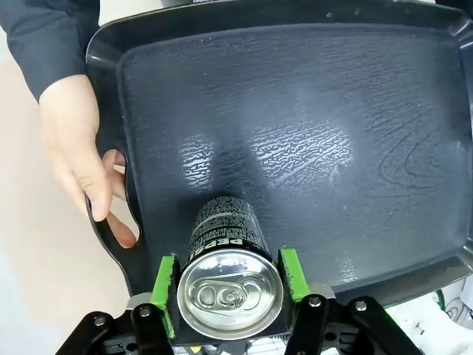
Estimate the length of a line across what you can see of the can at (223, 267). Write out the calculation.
Physical size ≈ 4.4 cm
Opposite edges: (188, 258), (282, 283)
Size in the image = √((282 − 188)² + (283 − 258)²) = 97 px
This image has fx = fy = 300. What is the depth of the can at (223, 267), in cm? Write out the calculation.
Distance from the camera = focal length × physical size ÷ size in the image = 300 × 4.4 ÷ 97 = 13.6 cm
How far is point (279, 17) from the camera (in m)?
0.213
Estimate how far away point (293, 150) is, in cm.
24.1
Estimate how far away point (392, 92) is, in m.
0.228
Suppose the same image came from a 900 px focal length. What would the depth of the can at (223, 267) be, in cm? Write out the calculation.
Distance from the camera = focal length × physical size ÷ size in the image = 900 × 4.4 ÷ 97 = 40.8 cm
